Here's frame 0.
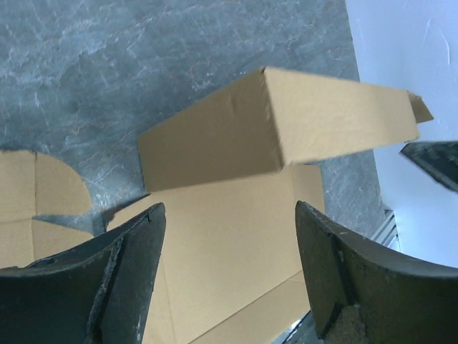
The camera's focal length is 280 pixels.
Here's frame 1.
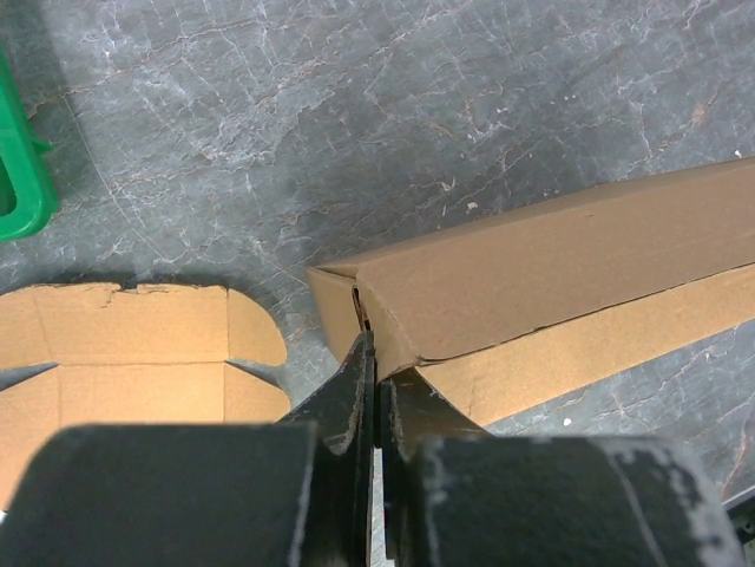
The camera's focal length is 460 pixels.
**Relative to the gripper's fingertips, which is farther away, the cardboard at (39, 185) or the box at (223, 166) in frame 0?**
cardboard

